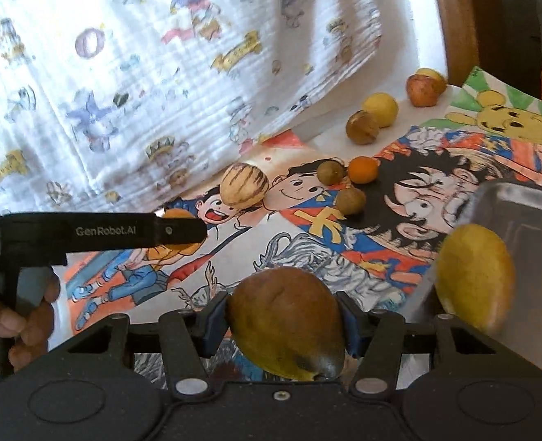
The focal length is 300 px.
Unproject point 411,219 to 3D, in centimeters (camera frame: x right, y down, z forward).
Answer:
(12.6, -0.1, 25.6)

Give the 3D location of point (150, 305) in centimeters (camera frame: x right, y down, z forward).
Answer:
(-10.7, 7.4, 25.1)

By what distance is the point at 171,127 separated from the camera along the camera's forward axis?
0.319 meters

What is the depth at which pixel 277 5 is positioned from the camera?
0.318m

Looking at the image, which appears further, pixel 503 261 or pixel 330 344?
pixel 503 261

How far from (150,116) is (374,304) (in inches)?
11.21

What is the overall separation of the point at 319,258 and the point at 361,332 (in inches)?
6.17

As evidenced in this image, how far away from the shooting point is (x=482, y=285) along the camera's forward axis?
0.437 ft

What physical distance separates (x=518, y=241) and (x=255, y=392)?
0.247m

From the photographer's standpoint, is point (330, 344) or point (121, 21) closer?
point (330, 344)

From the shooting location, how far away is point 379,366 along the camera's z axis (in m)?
0.062

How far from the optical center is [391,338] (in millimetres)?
75

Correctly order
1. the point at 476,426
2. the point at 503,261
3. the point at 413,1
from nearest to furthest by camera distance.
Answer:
the point at 476,426 → the point at 503,261 → the point at 413,1

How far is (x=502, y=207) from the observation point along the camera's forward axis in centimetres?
22.4

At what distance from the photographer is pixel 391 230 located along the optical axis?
0.252 meters

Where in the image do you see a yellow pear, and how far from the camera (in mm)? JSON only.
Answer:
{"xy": [474, 275], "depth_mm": 137}

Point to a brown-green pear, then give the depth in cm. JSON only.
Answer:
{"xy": [284, 325], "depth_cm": 10.3}

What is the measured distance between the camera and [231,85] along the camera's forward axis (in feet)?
1.090

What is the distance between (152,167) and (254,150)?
0.146 meters
